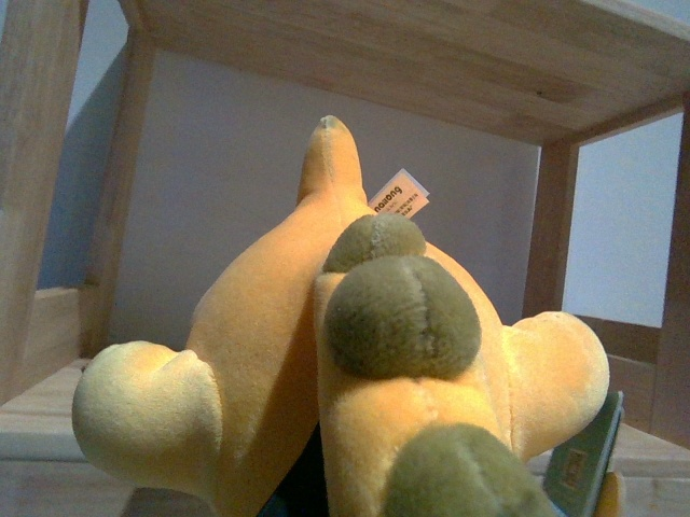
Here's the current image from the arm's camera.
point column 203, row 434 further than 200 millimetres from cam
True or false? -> False
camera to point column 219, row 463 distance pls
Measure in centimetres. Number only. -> 11.3
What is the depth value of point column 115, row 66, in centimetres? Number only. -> 48.1
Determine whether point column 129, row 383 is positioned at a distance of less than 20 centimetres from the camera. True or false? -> True
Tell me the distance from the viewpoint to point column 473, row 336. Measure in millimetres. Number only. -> 65
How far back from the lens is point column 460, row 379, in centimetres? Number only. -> 6.3
